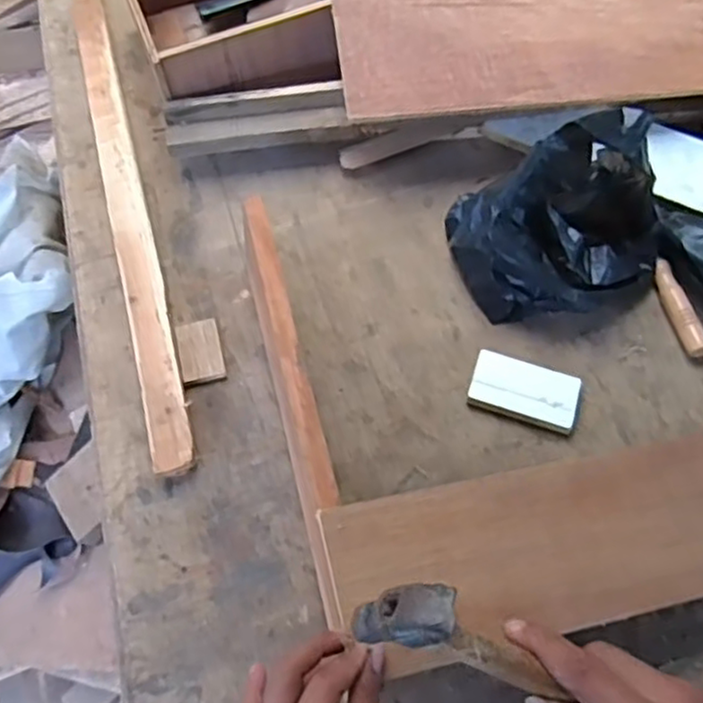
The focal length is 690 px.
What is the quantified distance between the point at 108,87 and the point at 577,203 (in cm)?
58.1

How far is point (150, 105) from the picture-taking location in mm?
875

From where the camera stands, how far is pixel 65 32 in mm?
922

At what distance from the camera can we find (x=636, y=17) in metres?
0.779

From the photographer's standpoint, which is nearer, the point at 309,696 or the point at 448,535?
the point at 309,696

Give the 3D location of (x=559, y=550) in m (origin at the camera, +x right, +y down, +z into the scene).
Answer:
(0.158, 0.151, 0.525)

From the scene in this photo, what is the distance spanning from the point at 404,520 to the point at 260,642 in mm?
177

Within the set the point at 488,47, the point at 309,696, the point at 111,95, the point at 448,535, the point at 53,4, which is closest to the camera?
the point at 309,696

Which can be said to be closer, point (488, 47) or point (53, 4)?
point (488, 47)

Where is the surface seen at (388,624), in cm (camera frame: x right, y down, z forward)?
(1.9, 14.3, 36.2)

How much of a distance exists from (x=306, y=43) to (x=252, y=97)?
9.2 centimetres

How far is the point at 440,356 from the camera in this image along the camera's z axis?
0.707m

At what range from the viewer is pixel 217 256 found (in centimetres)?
76.9

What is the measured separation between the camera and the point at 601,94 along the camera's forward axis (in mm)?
747

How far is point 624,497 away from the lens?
0.549m

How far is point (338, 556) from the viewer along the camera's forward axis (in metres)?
0.509

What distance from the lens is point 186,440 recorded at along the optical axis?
2.121ft

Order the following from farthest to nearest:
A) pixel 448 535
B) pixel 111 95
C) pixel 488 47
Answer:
pixel 111 95 > pixel 488 47 > pixel 448 535

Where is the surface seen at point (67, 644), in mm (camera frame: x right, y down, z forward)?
(-369, 380, 899)

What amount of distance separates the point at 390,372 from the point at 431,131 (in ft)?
1.018

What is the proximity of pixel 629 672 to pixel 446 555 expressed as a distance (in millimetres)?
163

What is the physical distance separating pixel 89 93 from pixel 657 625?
2.762 ft

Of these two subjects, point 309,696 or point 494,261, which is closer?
point 309,696
